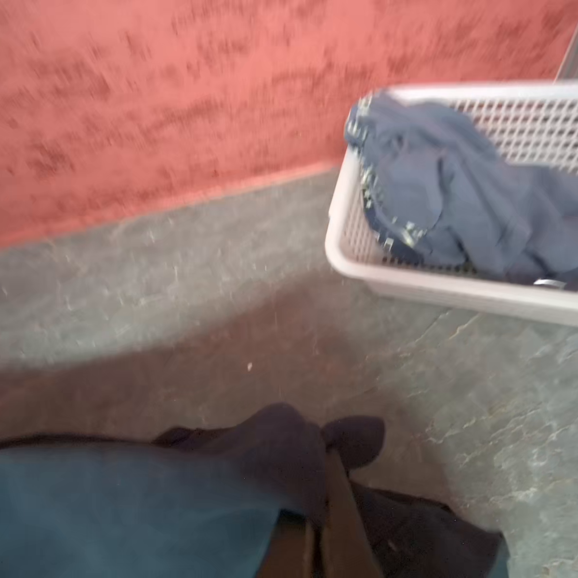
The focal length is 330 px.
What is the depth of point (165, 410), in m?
0.382
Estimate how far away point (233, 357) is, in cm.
39.7
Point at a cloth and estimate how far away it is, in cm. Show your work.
Pixel: (457, 207)
Endpoints: (442, 265), (493, 145)
Size in pixels = √((493 − 442)² + (265 − 145)²) = 130 px
Actual size ≈ 13.8 cm
Distance = focal length × actual size ÷ size in pixels = 330 × 13.8 ÷ 130 = 35.0 cm
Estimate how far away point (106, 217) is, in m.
0.573
